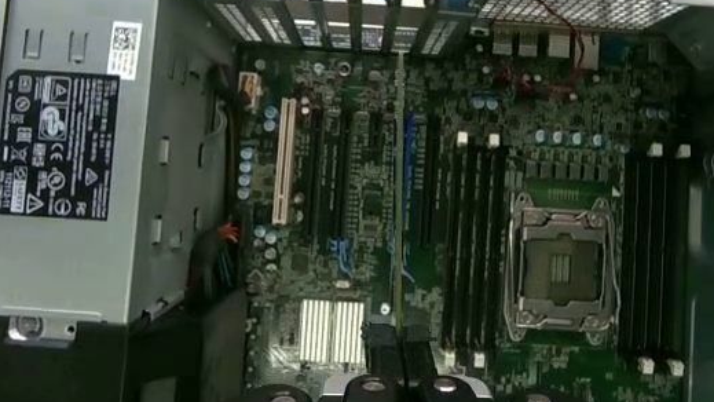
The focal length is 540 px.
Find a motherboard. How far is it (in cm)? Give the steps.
Position in the image: (513, 205)
Edges: (242, 226), (660, 232)
Apparent size = √((660 − 242)² + (232 − 226)²) = 418 px
True size ≈ 29.3 cm
Depth = focal length × true size / apparent size = 540 × 29.3 / 418 = 37.9 cm
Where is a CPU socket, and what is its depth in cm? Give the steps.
Position in the image: (561, 249)
Edges: (559, 329), (565, 209)
Apparent size = √((565 − 559)² + (329 − 209)²) = 120 px
True size ≈ 8.3 cm
Depth = focal length × true size / apparent size = 540 × 8.3 / 120 = 37.4 cm
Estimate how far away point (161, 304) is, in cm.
26.4
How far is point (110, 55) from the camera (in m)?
0.239
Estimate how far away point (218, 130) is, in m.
0.338
